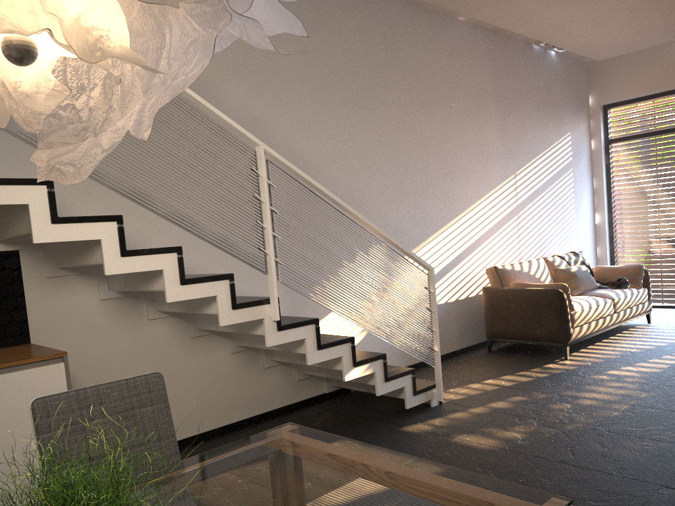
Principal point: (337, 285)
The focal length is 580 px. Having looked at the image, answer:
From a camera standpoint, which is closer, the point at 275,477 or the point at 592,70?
the point at 275,477

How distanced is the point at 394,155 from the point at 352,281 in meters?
2.13

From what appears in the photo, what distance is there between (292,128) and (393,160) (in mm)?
1212

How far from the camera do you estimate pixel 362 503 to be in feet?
4.43

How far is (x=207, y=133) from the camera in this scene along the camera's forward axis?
3.05 m

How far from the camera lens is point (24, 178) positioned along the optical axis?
2.49 metres

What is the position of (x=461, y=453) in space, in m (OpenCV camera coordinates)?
(0.73, 1.00, 3.47)

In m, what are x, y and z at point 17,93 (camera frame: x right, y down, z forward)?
(-0.60, -0.36, 1.09)

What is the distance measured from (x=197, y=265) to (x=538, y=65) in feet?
18.0

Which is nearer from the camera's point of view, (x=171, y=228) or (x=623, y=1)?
(x=171, y=228)

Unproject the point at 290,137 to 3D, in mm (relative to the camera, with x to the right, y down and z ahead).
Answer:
(-374, -1174, 4636)

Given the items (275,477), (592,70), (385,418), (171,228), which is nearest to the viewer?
(275,477)

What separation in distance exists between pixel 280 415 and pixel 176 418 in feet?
2.89

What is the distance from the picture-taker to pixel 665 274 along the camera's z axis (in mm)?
8070

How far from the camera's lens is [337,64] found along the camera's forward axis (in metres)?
4.99

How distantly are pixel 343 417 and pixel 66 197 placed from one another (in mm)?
2412

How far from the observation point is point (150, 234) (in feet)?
12.6

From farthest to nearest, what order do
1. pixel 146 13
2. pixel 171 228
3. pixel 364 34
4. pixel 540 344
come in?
pixel 540 344 → pixel 364 34 → pixel 171 228 → pixel 146 13

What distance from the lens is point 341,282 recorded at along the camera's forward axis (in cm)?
371

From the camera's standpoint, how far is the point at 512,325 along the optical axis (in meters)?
5.89

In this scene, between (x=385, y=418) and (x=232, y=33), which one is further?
(x=385, y=418)

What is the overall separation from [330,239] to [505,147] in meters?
3.99

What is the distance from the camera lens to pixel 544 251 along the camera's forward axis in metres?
7.45
